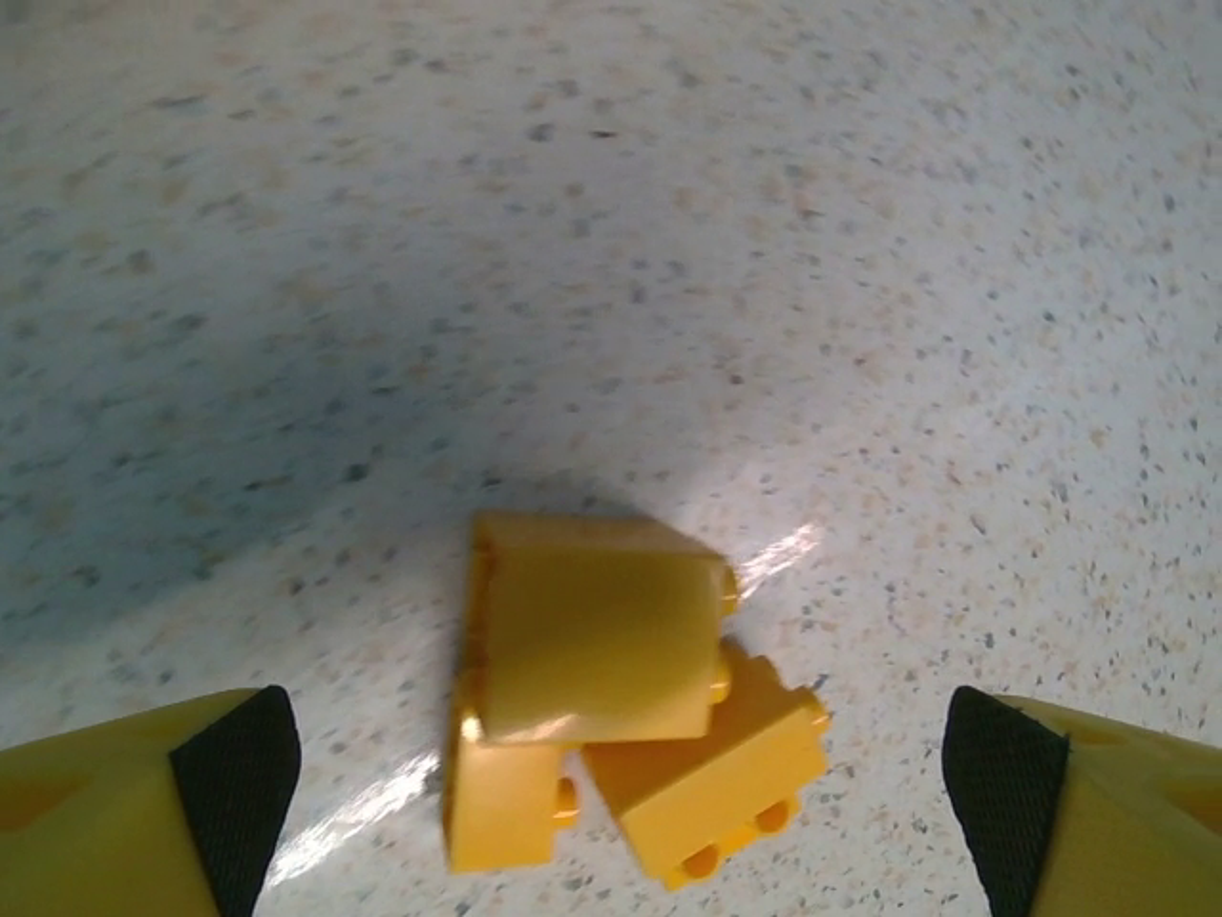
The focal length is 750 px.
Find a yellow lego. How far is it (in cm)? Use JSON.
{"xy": [690, 801], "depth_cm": 12.7}
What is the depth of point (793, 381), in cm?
15.8
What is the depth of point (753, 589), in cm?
16.1
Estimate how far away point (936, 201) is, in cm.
16.4
